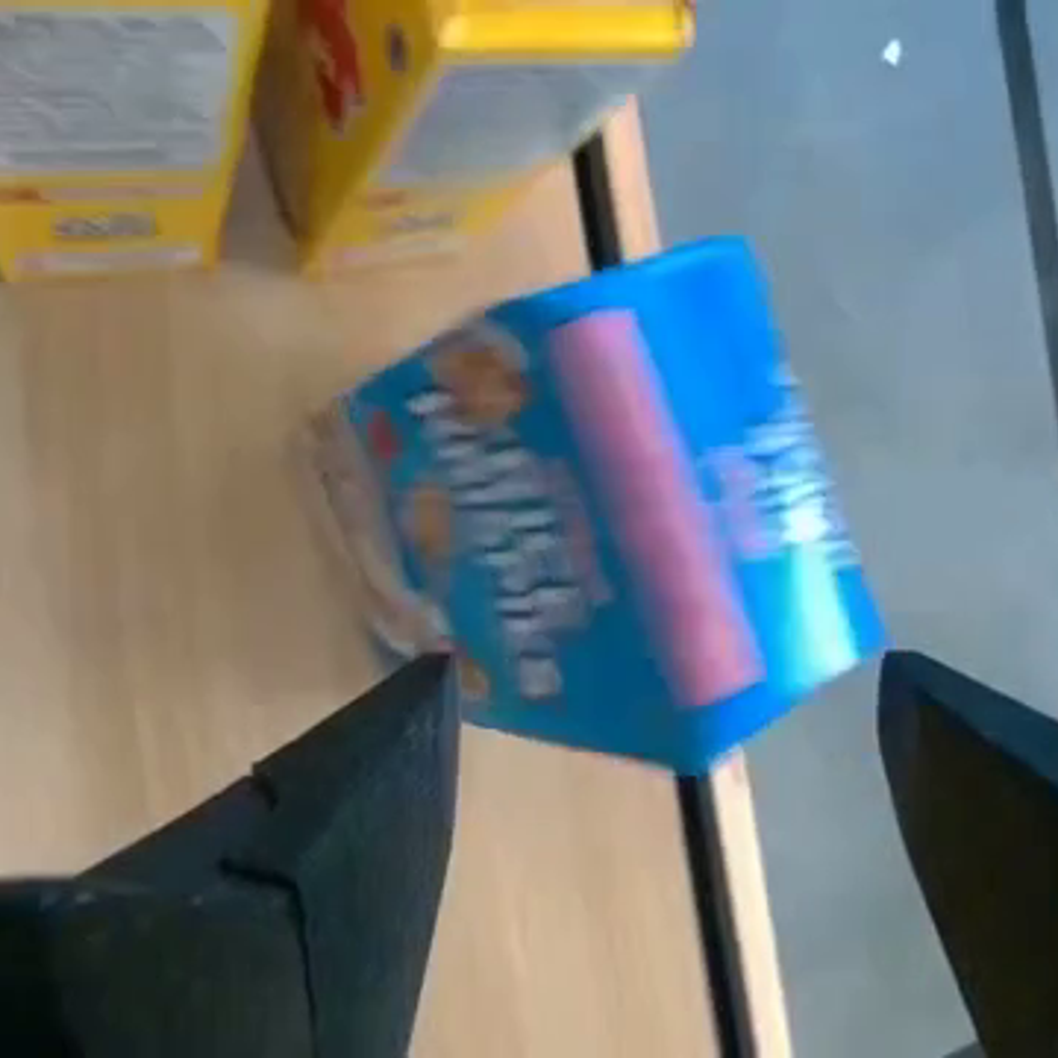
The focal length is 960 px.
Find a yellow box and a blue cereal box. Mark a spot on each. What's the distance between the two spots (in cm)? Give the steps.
Yellow box: pixel (80, 92), depth ≈ 12.8 cm
Blue cereal box: pixel (648, 562), depth ≈ 12.5 cm
Gap in the image plane ≈ 10.0 cm
Depth gap = 12.8 - 12.5 = 0.3 cm
Straight-line distance = sqrt(gap in the image plane^2 + depth gap^2) = sqrt(10.0^2 + 0.3^2) = 10.0 cm
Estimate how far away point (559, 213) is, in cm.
25.6
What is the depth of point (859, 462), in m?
1.470
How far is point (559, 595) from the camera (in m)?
0.137
